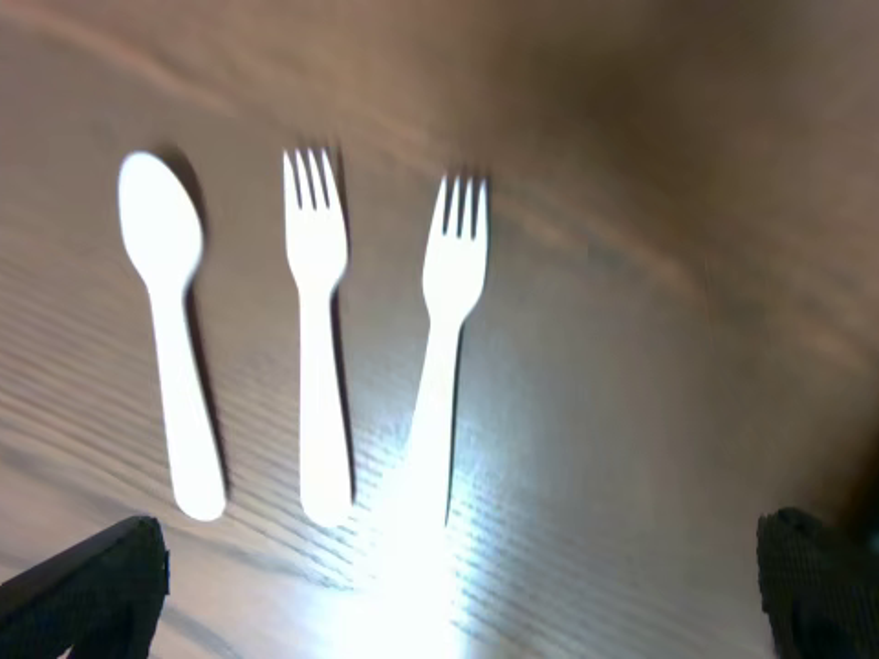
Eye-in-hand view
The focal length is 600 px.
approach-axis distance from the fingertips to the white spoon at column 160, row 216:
17.8 centimeters
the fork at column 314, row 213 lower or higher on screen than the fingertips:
higher
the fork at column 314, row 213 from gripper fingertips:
19.0 centimeters
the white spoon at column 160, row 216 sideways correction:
13.5 centimeters left
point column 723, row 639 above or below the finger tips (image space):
below
